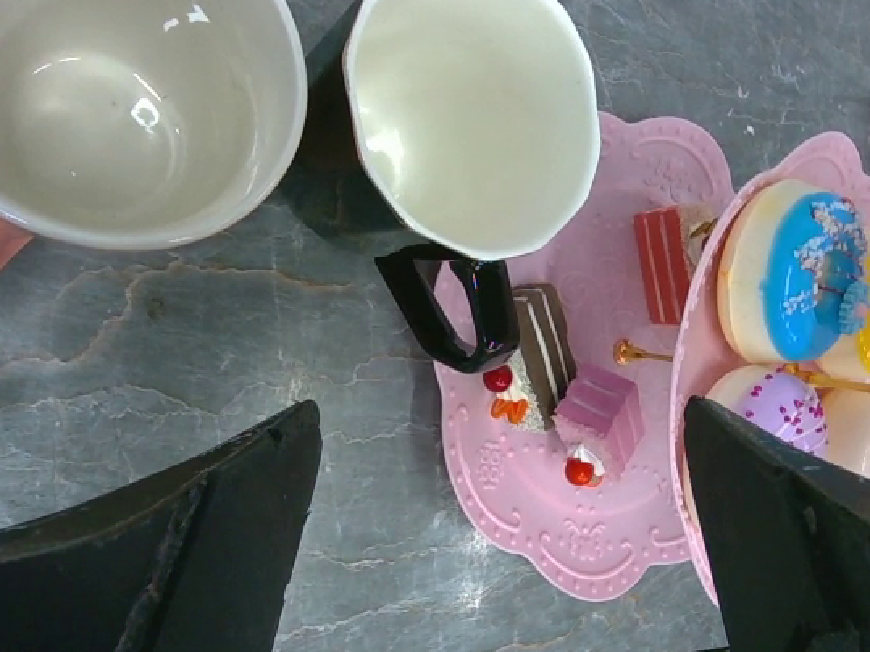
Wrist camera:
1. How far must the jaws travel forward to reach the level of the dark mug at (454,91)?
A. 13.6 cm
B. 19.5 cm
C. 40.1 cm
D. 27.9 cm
A. 13.6 cm
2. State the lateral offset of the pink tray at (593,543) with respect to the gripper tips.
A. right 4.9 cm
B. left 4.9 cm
A. right 4.9 cm
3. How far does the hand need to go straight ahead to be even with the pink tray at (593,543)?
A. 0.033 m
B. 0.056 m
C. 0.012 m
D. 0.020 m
B. 0.056 m
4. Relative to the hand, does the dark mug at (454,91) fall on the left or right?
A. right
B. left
B. left
